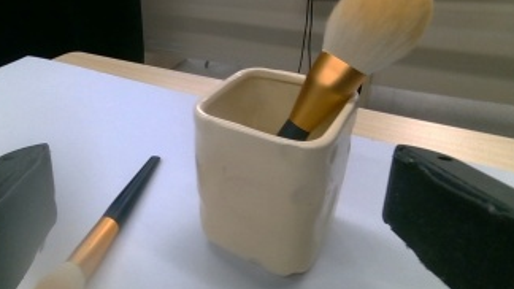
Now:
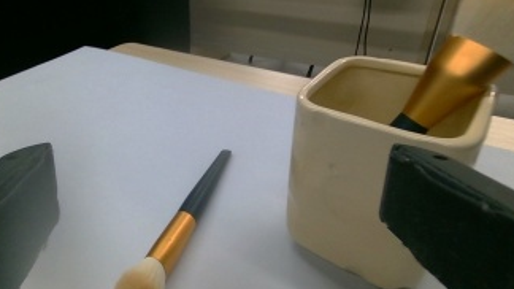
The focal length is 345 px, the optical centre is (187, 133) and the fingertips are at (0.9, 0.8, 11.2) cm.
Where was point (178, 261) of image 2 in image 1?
[99, 263]
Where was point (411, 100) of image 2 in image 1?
[295, 108]
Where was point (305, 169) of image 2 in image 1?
[206, 172]
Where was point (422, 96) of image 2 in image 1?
[303, 103]
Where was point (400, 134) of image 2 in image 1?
[270, 139]
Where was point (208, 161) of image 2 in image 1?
[139, 167]
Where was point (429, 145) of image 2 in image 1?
[290, 148]
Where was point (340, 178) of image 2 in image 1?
[232, 179]
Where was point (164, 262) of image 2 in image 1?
[83, 266]
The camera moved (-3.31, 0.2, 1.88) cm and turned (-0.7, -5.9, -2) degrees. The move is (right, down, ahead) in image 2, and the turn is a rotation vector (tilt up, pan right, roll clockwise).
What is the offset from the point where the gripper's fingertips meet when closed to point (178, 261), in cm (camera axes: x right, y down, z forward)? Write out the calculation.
In image 1: (99, 263)
Lens distortion: small
Corrected for the turn = (99, 263) rotated by (0.7, 5.9, 2) degrees = (132, 253)
Disparity in x = 132 − 178 = -46 px
Pixels from centre = 132 − 187 = -55 px
Depth = (focal length × move right − pixels from centre × move ahead) / disparity = (345 × (-3.31) − (-55) × 1.88) / (-46) = (-1141.95 − (-103.4)) / (-46) = -1038.55 / (-46) = 22.6 cm
Right of the camera = (x − centre x) × depth / focal length = (178 − 187) × 22.6 / 345 = -0.6 cm
Down from the camera = (y − centre y) × depth / focal length = (261 − 133) × 22.6 / 345 = 8.4 cm
Offset = (right, down, depth) − fingertips = (-0.6, 8.4, 22.6) − (0.9, 0.8, 11.2) = (-1.5, 7.6, 11.4) cm
If I closed now, would that point be between the fingertips? no
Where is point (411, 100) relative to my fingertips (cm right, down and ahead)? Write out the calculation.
In image 1: (295, 108)
Lens distortion: small
Corrected for the turn = (295, 108) rotated by (0.7, 5.9, 2) degrees = (337, 107)
Disparity in x = 337 − 411 = -74 px
Pixels from centre = 337 − 187 = 150 px
Depth = (focal length × move right − pixels from centre × move ahead) / disparity = (345 × (-3.31) − 150 × 1.88) / (-74) = (-1141.95 − 282) / (-74) = -1423.95 / (-74) = 19.2 cm
Right of the camera = (x − centre x) × depth / focal length = (411 − 187) × 19.2 / 345 = 12.5 cm
Down from the camera = (y − centre y) × depth / focal length = (100 − 133) × 19.2 / 345 = -1.8 cm
Offset = (right, down, depth) − fingertips = (12.5, -1.8, 19.2) − (0.9, 0.8, 11.2) = (11.6, -2.6, 8.0) cm
If I closed now, would that point be between the fingertips? no
